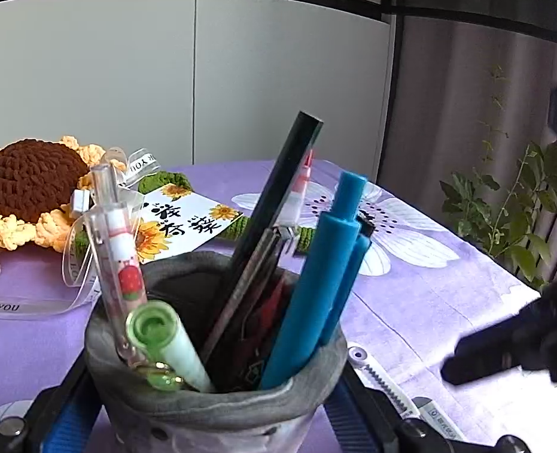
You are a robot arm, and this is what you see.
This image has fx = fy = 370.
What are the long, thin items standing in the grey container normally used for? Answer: Writing or drawing
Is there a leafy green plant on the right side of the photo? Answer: Yes, a leafy plant is in front of the curtain on the right.
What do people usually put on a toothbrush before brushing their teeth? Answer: Toothpaste
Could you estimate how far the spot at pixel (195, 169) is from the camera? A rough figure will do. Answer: approximately 50 cm
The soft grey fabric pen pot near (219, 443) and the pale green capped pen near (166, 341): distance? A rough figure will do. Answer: approximately 3 cm
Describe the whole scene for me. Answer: A grey container full of pens stands in the foreground on a purple surface with a white flower print. Behind it are a crocheted sunflower with a brown centre, a ribbon and a card with sunflowers on it. Pale panels, a dark curtain and a green plant are in the background, and dark gripper parts show at the edges.
